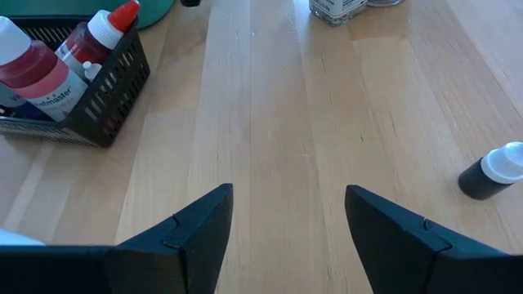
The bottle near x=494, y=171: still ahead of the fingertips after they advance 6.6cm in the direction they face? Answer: No.
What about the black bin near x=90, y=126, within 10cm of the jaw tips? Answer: No.
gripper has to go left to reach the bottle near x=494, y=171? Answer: No.
